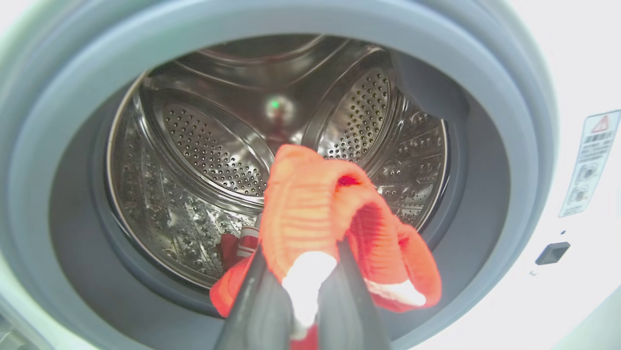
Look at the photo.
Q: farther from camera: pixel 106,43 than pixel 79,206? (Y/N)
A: N
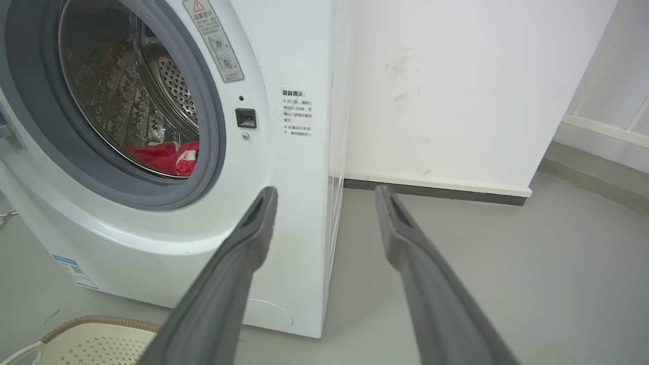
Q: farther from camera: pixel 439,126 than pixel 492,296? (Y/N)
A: Y
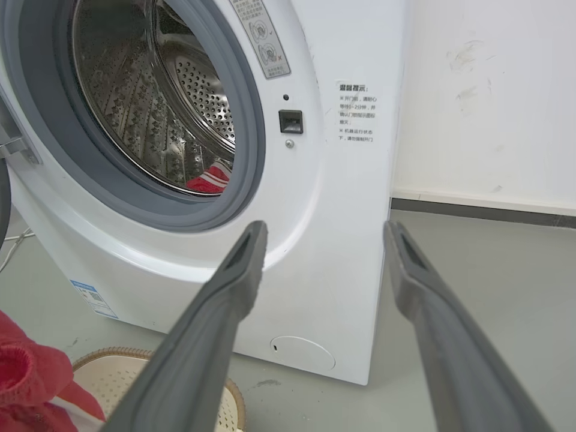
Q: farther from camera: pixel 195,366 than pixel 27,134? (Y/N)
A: N
